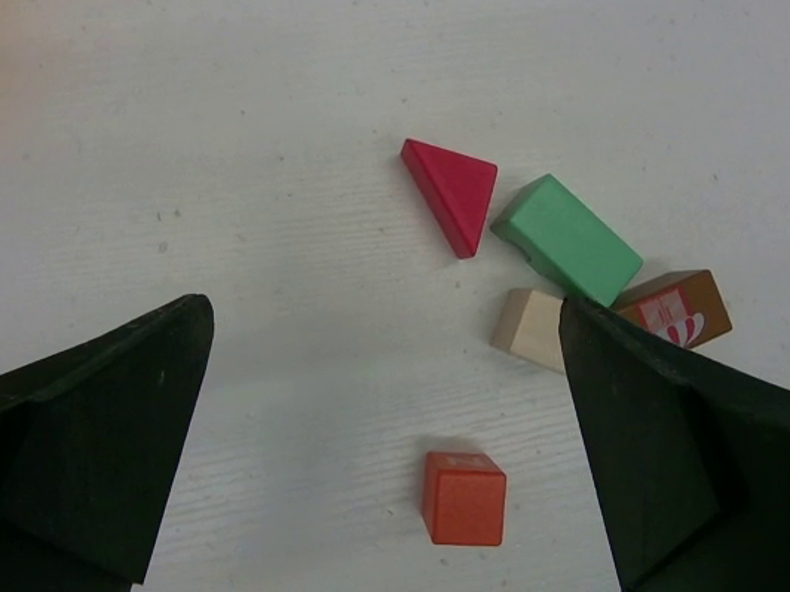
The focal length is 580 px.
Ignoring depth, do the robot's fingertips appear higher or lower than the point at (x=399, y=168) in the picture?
lower
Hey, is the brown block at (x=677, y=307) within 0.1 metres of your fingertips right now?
nope
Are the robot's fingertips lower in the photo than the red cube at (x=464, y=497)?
nope
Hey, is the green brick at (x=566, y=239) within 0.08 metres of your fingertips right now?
nope
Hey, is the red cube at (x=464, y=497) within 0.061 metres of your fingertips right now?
nope
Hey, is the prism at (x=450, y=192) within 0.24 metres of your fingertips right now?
yep
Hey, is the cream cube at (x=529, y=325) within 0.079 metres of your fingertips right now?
nope
